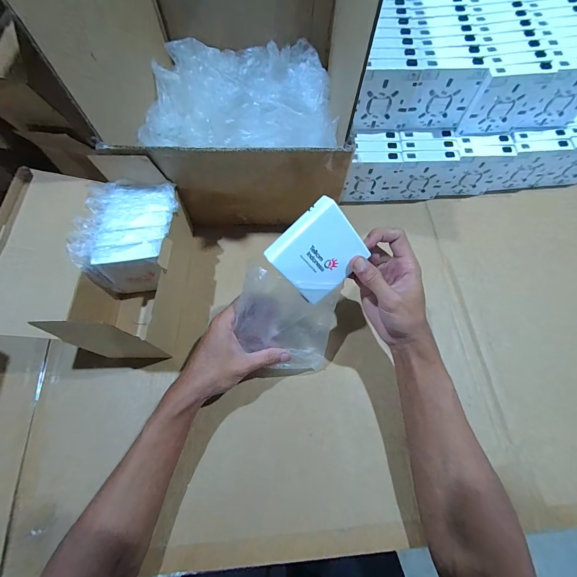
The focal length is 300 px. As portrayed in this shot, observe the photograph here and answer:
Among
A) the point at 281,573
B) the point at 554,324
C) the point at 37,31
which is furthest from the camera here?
the point at 554,324

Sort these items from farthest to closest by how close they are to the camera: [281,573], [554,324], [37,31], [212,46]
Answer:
[212,46] > [554,324] > [281,573] > [37,31]

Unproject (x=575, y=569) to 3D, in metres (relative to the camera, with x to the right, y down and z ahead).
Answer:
(0.861, 0.846, 0.900)

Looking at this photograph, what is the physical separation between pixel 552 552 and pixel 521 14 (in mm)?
1377

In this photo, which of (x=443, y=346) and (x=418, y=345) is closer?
(x=418, y=345)

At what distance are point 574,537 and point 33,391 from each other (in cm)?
147.9

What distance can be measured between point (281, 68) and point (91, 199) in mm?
377

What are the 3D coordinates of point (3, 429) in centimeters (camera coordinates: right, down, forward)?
(-34.9, 17.3, 35.6)

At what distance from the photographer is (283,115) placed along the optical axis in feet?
1.564

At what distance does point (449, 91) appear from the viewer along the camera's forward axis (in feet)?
1.387

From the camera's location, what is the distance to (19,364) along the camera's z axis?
1.264ft

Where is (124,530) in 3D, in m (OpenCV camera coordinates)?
(-0.158, 0.235, 0.282)

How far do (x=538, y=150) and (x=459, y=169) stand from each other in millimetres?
114

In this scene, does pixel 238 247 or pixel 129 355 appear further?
pixel 238 247

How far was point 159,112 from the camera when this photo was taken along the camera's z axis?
1.493 ft

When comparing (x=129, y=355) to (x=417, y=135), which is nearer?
(x=129, y=355)

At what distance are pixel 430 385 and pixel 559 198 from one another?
1.451 feet

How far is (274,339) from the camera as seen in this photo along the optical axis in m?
0.369

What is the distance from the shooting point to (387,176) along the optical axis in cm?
47.4

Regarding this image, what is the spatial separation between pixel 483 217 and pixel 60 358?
0.685 meters

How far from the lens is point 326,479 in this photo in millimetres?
353

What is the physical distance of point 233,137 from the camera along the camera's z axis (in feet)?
1.464

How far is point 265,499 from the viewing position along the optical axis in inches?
13.72
